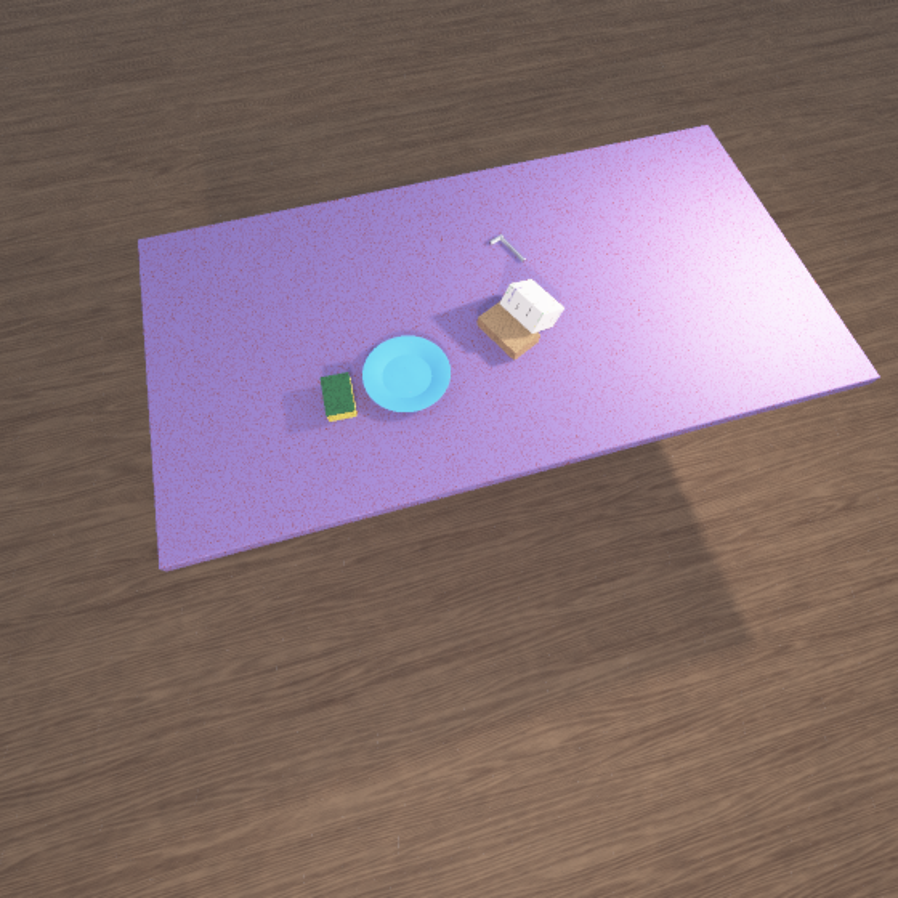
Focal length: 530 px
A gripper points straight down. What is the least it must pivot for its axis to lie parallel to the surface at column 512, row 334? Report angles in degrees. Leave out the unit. 89
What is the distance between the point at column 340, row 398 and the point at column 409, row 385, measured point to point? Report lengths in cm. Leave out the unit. 14
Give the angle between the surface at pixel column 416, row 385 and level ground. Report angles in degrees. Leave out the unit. 1
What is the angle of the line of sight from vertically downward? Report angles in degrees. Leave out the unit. 23
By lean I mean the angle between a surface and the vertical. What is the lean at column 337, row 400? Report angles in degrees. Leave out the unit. 90
